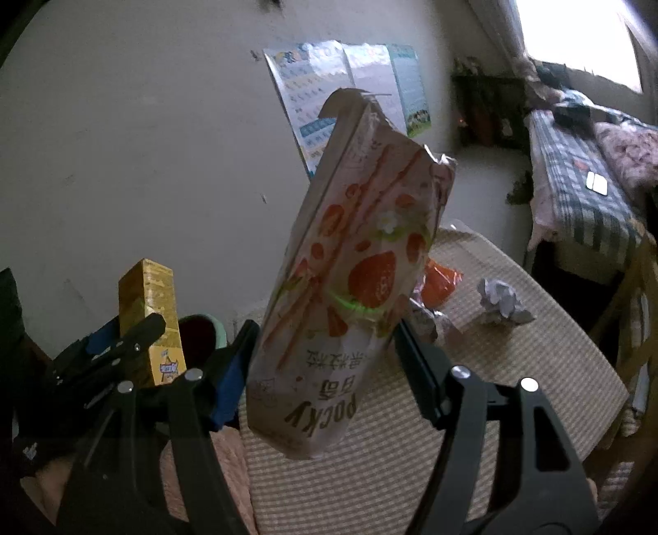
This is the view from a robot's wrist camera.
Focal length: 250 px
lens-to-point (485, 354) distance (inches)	11.3
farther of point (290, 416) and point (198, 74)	point (198, 74)
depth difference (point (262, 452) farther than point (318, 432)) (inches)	7.0
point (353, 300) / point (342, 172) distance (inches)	1.8
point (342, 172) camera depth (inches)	3.4
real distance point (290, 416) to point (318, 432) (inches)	0.6
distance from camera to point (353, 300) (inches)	3.4
